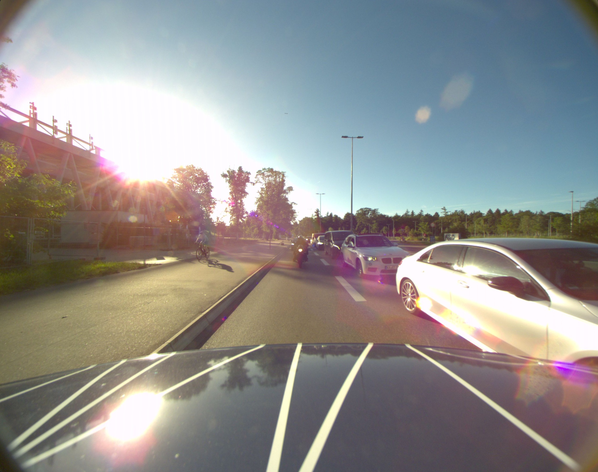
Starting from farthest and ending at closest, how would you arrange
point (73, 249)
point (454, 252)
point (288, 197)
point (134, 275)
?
point (288, 197) > point (73, 249) > point (134, 275) > point (454, 252)

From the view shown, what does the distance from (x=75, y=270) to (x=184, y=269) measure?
12.4ft

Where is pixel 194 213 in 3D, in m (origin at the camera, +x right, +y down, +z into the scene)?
(-25.78, -6.09, 51.23)

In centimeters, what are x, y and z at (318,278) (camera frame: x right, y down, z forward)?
(73, 156, 821)

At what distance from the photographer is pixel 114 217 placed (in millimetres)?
22143

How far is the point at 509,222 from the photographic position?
148ft

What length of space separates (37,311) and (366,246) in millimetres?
9400

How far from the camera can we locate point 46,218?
10111 mm

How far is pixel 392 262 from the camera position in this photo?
6.58 metres

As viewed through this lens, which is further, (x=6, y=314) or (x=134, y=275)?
(x=134, y=275)

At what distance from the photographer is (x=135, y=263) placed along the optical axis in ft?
36.5

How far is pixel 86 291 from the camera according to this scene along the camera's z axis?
5.70 meters

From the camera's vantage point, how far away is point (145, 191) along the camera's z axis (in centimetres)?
7521

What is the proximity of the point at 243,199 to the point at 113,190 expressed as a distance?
48.6 metres

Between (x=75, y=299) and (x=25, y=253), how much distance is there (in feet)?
25.2

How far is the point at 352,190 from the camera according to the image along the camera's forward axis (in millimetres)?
22921

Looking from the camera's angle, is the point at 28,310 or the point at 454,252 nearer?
the point at 454,252

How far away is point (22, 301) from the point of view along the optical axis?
190 inches

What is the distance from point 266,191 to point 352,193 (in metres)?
43.7

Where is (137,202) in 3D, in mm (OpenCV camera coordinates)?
(-55231, -12079, 71408)

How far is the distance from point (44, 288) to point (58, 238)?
2451 centimetres

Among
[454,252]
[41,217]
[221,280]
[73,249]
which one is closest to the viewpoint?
[454,252]

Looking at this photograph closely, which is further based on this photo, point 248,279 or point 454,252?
point 248,279
